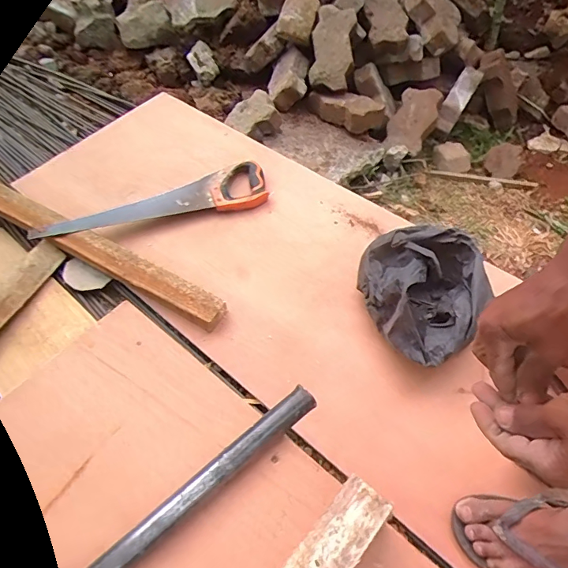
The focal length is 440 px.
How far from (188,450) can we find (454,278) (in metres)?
0.560

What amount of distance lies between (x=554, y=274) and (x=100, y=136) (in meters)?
1.088

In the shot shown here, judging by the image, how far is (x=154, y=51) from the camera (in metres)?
1.345

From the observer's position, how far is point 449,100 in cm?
122.9

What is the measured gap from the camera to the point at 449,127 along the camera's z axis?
126.6 centimetres

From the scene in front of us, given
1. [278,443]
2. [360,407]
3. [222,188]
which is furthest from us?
[222,188]

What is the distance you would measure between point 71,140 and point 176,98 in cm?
31.0

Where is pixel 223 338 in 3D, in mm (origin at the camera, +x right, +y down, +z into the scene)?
(-111, 100, 806)

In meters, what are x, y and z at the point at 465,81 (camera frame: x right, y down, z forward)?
(0.516, -0.574, 1.249)

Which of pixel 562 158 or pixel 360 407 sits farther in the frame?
pixel 562 158

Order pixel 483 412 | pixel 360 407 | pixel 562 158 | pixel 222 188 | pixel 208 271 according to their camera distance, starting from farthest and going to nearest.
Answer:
pixel 562 158 → pixel 222 188 → pixel 208 271 → pixel 360 407 → pixel 483 412

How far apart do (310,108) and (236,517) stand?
1.101 m

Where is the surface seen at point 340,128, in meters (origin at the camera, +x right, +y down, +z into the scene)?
(0.158, -0.437, 1.236)

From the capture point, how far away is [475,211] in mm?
1121

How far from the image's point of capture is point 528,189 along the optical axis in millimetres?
1156

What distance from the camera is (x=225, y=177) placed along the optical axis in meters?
0.991

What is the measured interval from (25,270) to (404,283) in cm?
70.7

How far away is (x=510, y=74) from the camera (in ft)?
4.279

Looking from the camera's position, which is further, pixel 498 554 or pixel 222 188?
pixel 222 188

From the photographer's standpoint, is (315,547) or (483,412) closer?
(315,547)

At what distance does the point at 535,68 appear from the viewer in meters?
1.369

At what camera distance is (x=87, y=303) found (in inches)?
34.37

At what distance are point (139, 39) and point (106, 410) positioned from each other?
49.72 inches
